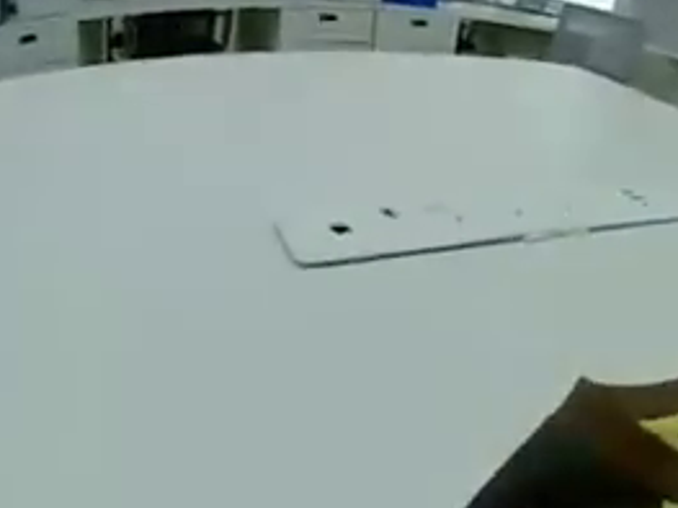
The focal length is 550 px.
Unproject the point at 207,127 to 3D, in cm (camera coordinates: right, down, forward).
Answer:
(-11.5, -10.9, 45.4)

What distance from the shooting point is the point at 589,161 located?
0.44m

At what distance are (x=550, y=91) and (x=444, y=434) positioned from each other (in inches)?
26.28

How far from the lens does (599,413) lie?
0.17 metres

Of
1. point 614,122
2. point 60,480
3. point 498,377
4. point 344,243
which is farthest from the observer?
point 614,122

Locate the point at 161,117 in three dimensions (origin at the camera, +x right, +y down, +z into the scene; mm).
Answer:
(-169, -129, 483)

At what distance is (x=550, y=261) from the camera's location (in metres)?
0.28

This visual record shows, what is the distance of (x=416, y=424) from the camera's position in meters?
0.18

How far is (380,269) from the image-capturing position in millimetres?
264

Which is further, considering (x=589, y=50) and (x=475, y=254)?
(x=589, y=50)

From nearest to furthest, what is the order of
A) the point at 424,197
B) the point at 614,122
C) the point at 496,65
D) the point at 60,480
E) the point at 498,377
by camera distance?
the point at 60,480 → the point at 498,377 → the point at 424,197 → the point at 614,122 → the point at 496,65

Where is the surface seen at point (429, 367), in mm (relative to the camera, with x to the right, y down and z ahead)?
(34, 43, 203)

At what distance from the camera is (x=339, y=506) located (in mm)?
147

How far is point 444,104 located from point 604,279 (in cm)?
34.6

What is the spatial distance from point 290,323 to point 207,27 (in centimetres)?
307.1

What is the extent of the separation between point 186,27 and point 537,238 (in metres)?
3.00

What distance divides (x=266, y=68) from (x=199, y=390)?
57.9 centimetres

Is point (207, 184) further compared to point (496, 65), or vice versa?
point (496, 65)

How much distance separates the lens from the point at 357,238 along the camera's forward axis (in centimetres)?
28.8

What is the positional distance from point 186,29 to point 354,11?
1220 mm

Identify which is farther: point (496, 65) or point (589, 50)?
point (589, 50)

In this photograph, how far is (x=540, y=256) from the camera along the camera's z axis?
0.28m

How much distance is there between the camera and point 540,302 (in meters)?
0.24
